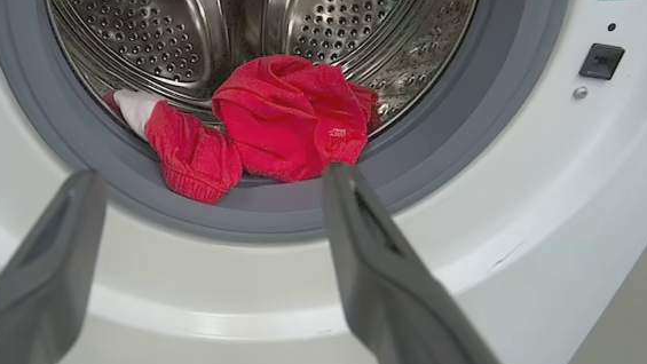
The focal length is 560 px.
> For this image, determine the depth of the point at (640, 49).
Roughly 35 centimetres
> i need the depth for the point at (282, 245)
Roughly 40 centimetres
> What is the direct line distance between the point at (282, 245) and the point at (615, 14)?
Roughly 25 centimetres
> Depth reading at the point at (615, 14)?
Roughly 34 centimetres
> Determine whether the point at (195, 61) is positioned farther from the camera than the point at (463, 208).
Yep
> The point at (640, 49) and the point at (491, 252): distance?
Roughly 16 centimetres
